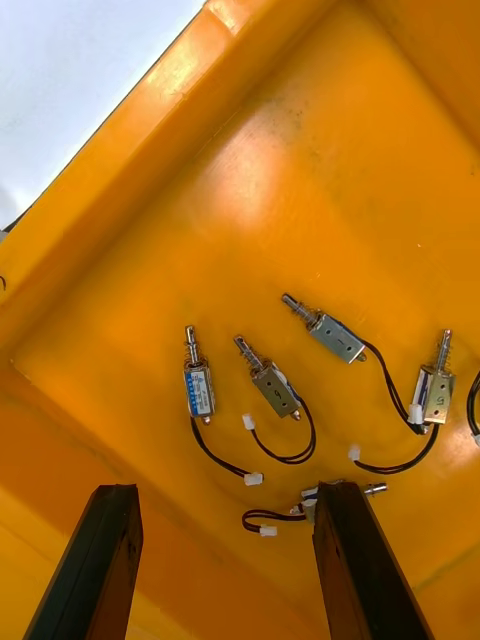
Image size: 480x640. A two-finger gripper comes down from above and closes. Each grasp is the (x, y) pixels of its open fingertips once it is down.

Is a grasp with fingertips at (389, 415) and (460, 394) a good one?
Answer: Yes

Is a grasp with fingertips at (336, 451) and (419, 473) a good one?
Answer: No

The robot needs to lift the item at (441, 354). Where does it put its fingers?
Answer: [[388, 369], [452, 453]]

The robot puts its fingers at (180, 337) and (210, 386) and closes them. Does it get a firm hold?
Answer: No

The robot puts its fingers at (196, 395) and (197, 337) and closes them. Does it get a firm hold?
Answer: No

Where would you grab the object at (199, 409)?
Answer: [[167, 371], [227, 363]]

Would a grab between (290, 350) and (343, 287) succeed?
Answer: Yes

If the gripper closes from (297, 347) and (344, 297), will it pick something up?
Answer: Yes

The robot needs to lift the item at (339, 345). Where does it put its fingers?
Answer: [[297, 346], [341, 296]]

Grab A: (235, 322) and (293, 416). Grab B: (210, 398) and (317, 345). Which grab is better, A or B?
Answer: A

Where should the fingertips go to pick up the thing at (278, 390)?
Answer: [[238, 388], [292, 352]]

